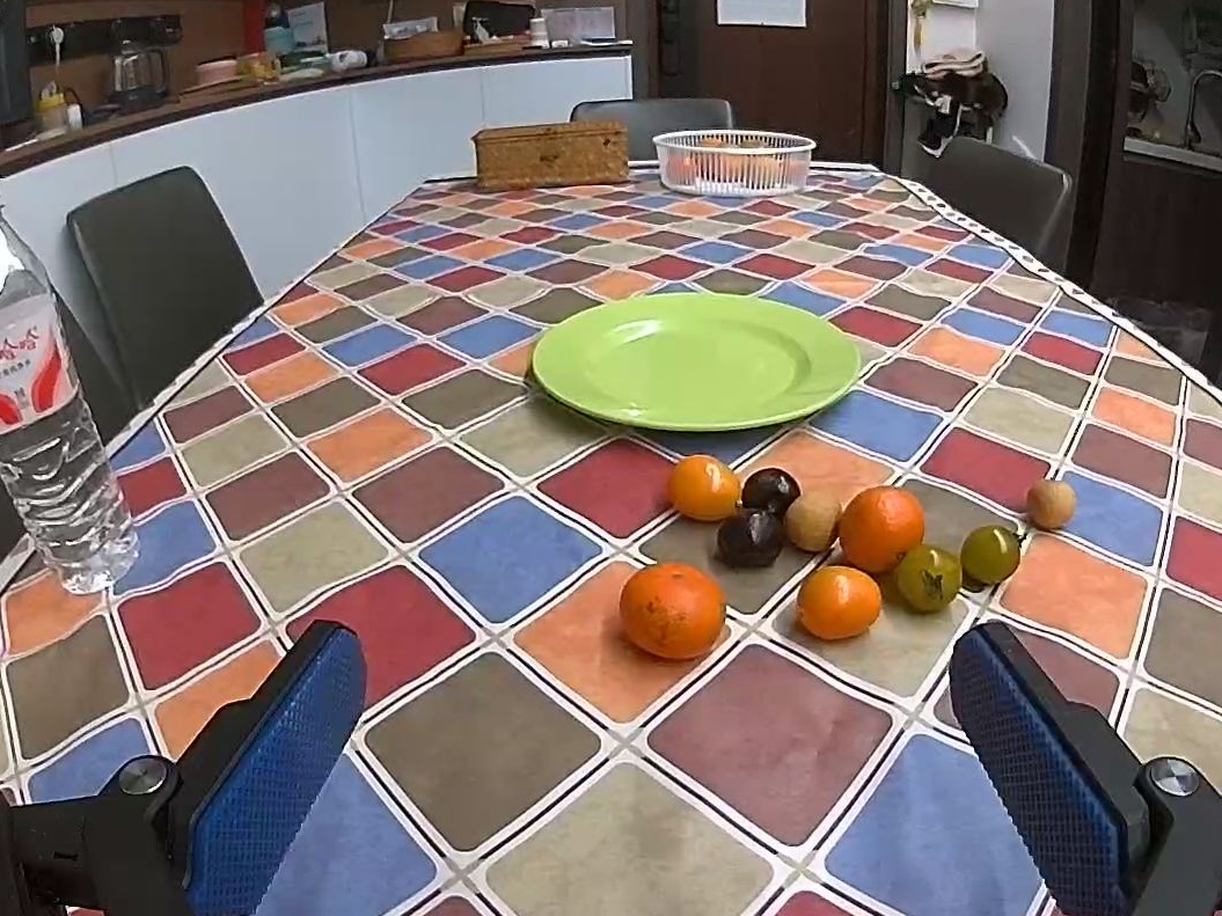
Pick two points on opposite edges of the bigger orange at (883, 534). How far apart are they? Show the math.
Physical span: about 3.3 cm
Opposite edges: (852, 499), (901, 555)
Span in pixels = sqrt((901 - 852)^2 + (555 - 499)^2) = 74 px
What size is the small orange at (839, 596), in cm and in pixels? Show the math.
Physical span: about 3.0 cm
Opposite edges: (839, 566), (839, 642)
Span in pixels = 642 - 566 = 76 px
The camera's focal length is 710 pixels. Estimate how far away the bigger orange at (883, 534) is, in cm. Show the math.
Depth = focal length * physical span / span in pixels = 710 * 3.3 / 74 = 31.7 cm
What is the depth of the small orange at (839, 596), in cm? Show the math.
Depth = focal length * physical span / span in pixels = 710 * 3.0 / 76 = 28.0 cm
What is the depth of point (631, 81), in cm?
199.1
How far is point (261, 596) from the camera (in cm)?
29.6
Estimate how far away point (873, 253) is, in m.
0.761
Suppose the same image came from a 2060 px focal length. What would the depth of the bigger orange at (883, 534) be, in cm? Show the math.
Depth = focal length * physical span / span in pixels = 2060 * 3.3 / 74 = 91.9 cm
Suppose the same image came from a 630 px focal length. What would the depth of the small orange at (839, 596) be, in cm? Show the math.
Depth = focal length * physical span / span in pixels = 630 * 3.0 / 76 = 24.9 cm
